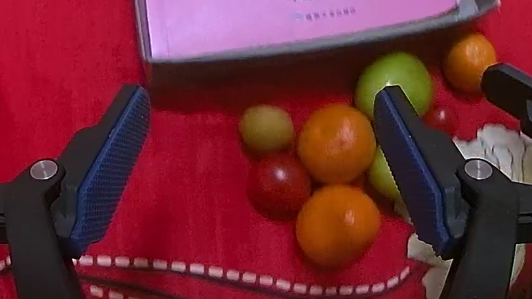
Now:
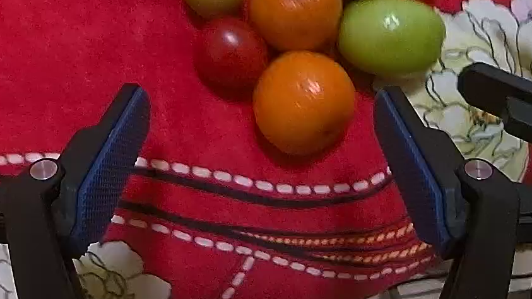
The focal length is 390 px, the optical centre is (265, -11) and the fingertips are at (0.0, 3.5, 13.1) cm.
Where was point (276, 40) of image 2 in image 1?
[318, 175]
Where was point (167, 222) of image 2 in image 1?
out of view
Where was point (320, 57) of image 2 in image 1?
[353, 189]
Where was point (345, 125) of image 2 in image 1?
[369, 242]
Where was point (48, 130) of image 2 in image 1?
[118, 239]
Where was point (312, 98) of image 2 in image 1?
[346, 225]
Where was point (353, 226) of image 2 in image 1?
out of view
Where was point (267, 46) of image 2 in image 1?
[311, 179]
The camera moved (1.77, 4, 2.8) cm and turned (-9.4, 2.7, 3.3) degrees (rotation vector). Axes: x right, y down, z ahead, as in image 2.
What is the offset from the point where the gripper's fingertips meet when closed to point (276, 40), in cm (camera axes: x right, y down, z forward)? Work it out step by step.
Same point in image 1: (318, 175)
Lens distortion: too large to triangulate
Depth ≈ 15.8 cm
Right of the camera = (x − centre x) × depth ÷ focal length = (276 − 265) × 15.8 ÷ 390 = 0.4 cm
Down from the camera = (y − centre y) × depth ÷ focal length = (40 − (-11)) × 15.8 ÷ 390 = 2.1 cm
Offset = (right, down, depth) − fingertips = (0.4, 2.1, 15.8) − (0.0, 3.5, 13.1) = (0.4, -1.4, 2.7) cm
If I closed now, would that point be between the fingertips? no
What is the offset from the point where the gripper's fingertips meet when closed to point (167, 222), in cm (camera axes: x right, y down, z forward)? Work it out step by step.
Same point in image 1: out of view, so can't triangulate
Depth ≈ 13.3 cm
Right of the camera ≈ -3.9 cm
Down from the camera ≈ 9.4 cm
Offset = (right, down, depth) − fingertips = (-3.9, 9.4, 13.3) − (0.0, 3.5, 13.1) = (-3.9, 5.9, 0.2) cm
If I closed now, would that point be between the fingertips? no
